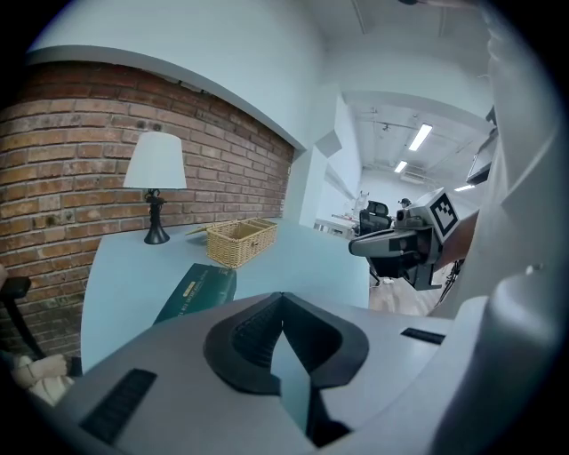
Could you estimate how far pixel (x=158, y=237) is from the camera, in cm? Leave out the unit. 37.5
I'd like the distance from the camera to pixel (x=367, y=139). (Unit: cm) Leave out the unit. 325.4
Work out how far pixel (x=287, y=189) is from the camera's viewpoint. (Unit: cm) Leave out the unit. 125.2
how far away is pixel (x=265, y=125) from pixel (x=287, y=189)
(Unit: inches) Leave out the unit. 23.3
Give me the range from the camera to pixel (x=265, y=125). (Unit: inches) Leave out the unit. 31.8
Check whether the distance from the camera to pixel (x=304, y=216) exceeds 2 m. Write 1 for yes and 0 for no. 0
